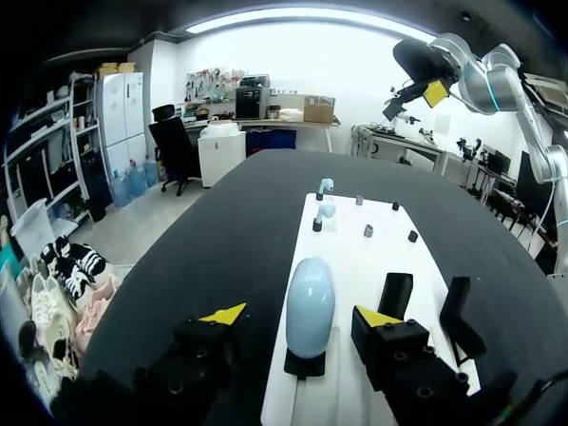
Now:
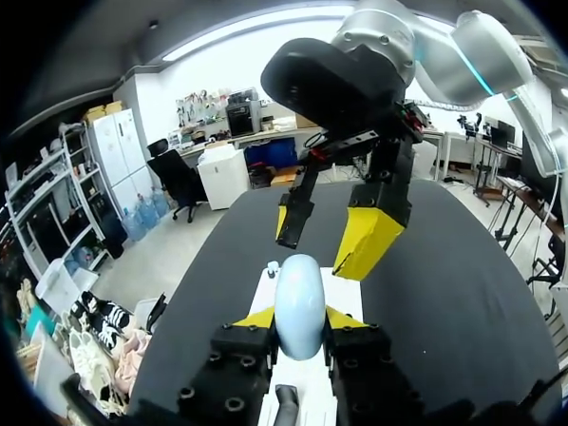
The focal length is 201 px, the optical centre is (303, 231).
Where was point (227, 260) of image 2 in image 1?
[258, 187]
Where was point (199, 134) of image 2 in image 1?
[203, 111]
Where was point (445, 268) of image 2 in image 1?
[470, 227]
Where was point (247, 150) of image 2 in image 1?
[248, 134]
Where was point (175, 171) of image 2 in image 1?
[174, 141]
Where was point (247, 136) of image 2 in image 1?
[252, 120]
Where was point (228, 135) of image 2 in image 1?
[232, 117]
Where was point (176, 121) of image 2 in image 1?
[182, 94]
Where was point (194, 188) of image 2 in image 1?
[188, 163]
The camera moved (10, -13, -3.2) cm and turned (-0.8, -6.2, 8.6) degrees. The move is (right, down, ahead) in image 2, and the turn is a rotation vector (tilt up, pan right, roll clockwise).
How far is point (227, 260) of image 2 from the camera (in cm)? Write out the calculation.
Match in image 1: (258, 187)
Lens distortion: small
Without the rotation = (258, 187) rotated by (0.8, 6.2, -8.6) degrees = (274, 190)
Shift in y = 190 - 260 = -70 px
Pixels from centre = 190 - 231 = -41 px
Depth = (focal length * move down - pixels from centre * move ahead) / shift = (201 * (-13) - (-41) * (-3.2)) / (-70) = (-2613 - 131.2) / (-70) = -2744.2 / (-70) = 39.2 cm
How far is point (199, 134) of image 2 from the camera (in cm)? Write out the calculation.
Match in image 1: (203, 111)
Lens distortion: too large to triangulate
Depth by eye ≈ 268.6 cm
